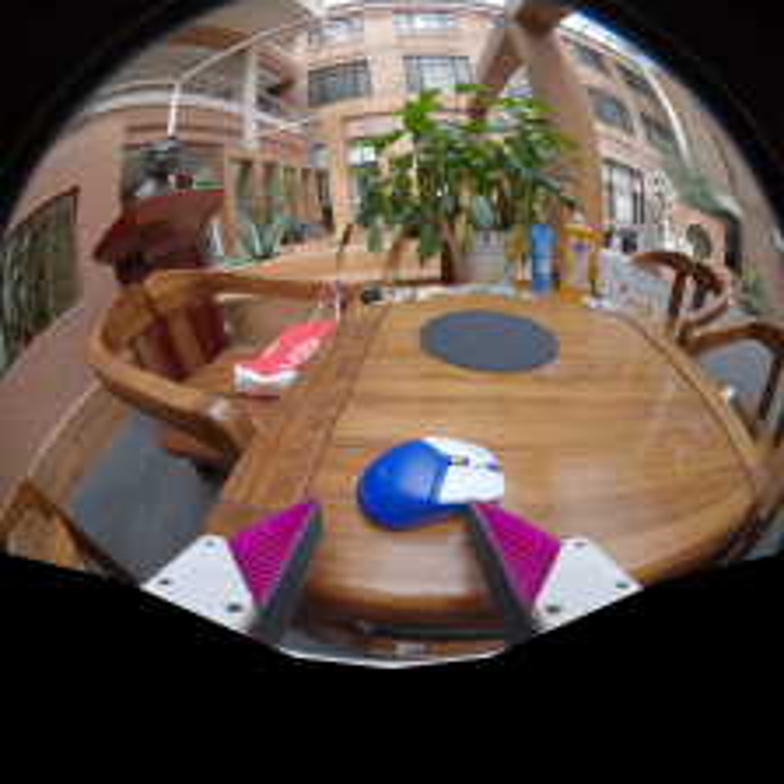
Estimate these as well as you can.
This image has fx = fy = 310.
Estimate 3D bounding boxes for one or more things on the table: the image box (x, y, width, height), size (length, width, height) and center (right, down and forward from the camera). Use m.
blue and white computer mouse: [357, 438, 147, 90], [0.101, 0.053, 0.035], [0.028, 0.067, 0.211] m

